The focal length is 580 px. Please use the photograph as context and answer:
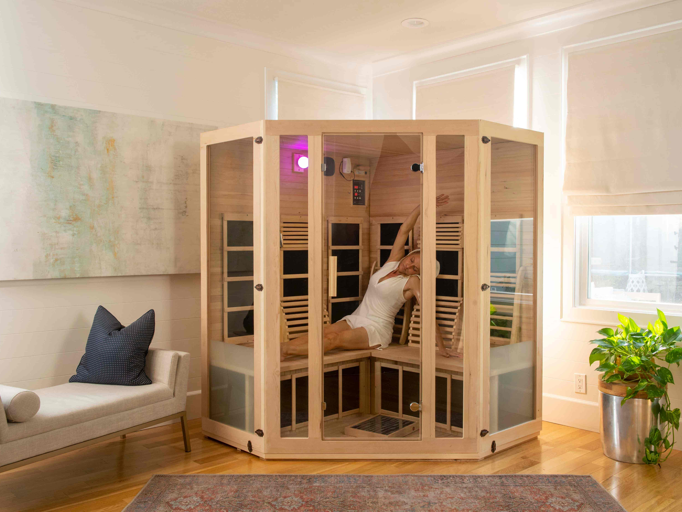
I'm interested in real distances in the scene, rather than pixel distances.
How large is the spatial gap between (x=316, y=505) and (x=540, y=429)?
1.68 meters

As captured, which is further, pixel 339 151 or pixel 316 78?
pixel 316 78

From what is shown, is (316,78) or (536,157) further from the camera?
(316,78)

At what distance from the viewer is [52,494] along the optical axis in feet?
9.47

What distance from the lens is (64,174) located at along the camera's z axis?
349cm

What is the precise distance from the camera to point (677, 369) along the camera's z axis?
342cm

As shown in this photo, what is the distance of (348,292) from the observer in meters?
3.28

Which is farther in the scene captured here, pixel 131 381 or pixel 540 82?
pixel 540 82

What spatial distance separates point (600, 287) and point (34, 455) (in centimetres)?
339

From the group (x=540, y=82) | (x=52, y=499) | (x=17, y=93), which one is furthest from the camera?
(x=540, y=82)

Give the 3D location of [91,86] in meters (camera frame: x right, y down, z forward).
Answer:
(-1.54, -1.04, 3.61)

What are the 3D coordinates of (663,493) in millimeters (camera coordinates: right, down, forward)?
(1594, 1174, 2823)

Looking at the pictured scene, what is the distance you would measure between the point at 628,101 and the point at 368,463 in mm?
2686

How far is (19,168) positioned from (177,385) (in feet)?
5.00

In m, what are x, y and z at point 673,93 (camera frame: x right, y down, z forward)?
(1.96, -0.96, 3.37)

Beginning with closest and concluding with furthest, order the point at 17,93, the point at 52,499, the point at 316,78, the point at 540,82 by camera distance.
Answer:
the point at 52,499, the point at 17,93, the point at 540,82, the point at 316,78

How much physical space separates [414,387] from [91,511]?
1719 mm

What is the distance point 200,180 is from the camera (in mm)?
3781

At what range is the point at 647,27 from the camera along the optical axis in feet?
11.4

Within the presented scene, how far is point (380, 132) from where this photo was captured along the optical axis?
10.6 ft

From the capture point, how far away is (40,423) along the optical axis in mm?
2727

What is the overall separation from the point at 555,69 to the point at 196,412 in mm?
3468

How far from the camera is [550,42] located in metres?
3.97
